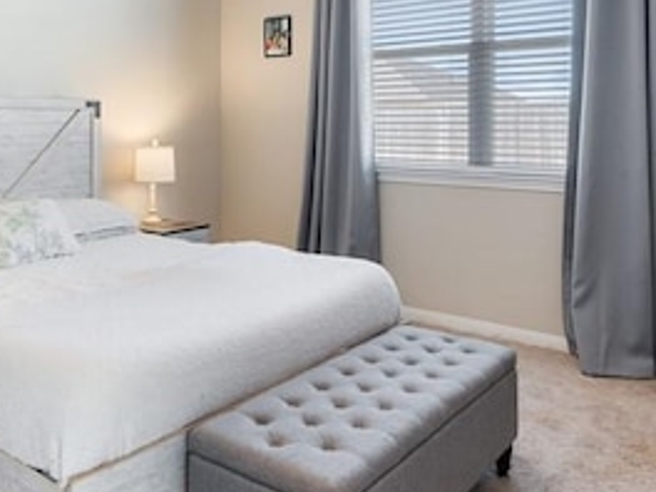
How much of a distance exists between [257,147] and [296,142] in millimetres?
352

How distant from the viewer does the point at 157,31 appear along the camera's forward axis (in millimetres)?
4437

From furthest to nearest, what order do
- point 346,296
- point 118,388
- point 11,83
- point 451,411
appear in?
1. point 11,83
2. point 346,296
3. point 451,411
4. point 118,388

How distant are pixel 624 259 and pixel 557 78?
103 centimetres

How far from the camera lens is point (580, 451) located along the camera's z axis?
9.28 feet

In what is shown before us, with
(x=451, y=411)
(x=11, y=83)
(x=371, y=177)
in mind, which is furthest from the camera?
(x=371, y=177)

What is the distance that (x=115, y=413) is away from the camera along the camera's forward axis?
1.65m

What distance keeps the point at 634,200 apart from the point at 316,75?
199cm

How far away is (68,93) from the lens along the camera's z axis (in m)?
3.90

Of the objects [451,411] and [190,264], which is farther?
[190,264]

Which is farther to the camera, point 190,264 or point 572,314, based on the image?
point 572,314

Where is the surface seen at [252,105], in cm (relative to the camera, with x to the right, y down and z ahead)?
(-57, -105, 490)

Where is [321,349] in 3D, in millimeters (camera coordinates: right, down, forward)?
(-35, 333, 2363)

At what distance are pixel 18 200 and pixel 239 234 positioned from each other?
6.24 ft

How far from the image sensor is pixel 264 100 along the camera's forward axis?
15.9 ft

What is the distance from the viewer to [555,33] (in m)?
3.80

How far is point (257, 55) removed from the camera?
15.8 ft

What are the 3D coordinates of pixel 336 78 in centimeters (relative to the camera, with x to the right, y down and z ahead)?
(4, -109, 431)

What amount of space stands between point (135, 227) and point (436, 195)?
71.8 inches

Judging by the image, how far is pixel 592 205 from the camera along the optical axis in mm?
3635

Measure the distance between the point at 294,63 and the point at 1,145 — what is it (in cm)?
207

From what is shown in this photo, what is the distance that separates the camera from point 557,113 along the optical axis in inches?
152
